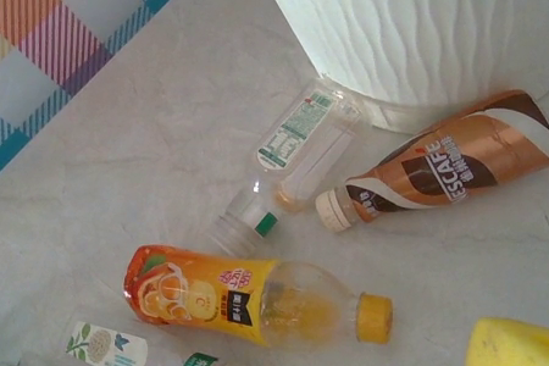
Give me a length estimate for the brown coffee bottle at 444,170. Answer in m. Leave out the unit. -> 0.16
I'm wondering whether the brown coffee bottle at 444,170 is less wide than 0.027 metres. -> No
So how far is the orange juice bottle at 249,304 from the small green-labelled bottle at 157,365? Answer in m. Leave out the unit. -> 0.08
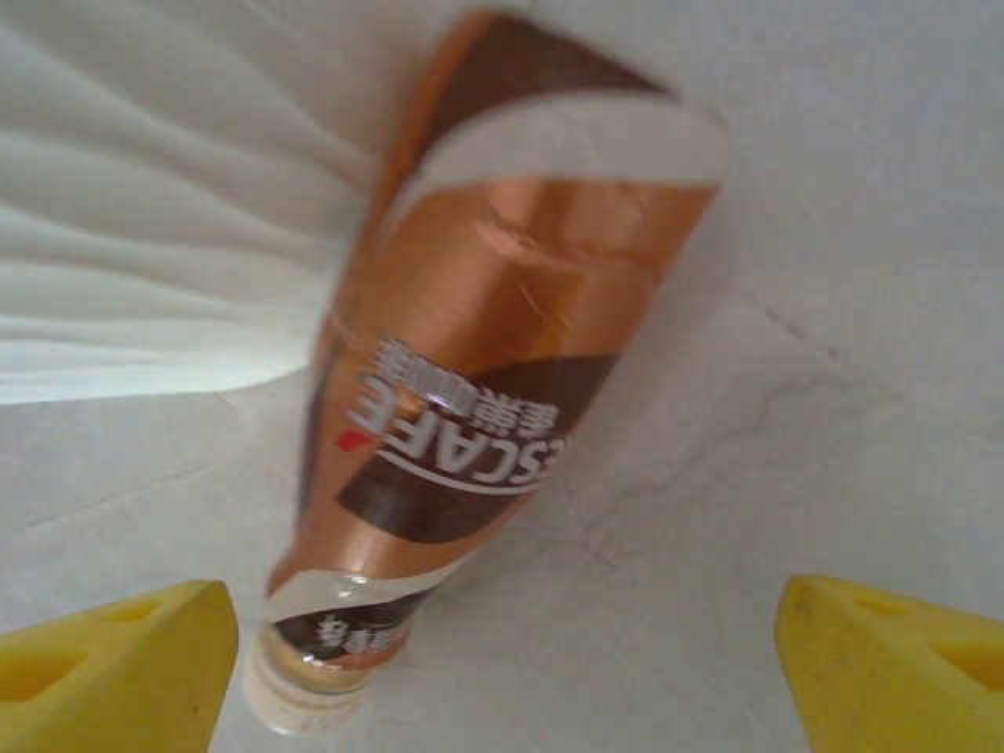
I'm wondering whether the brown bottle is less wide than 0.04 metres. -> No
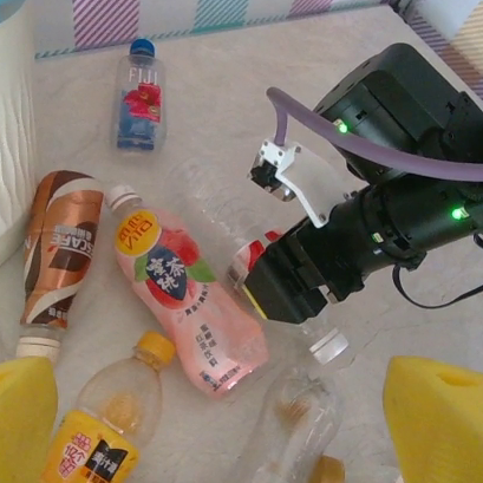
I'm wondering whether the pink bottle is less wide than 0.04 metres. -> No
